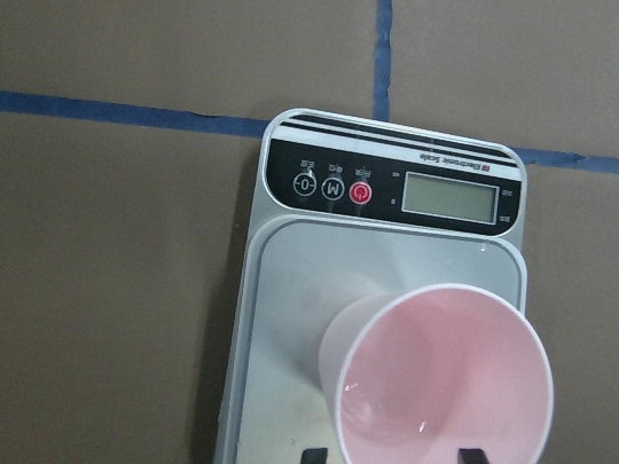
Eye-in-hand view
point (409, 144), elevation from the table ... 19 mm
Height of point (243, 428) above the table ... 32 mm
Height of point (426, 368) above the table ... 47 mm
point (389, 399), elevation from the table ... 38 mm
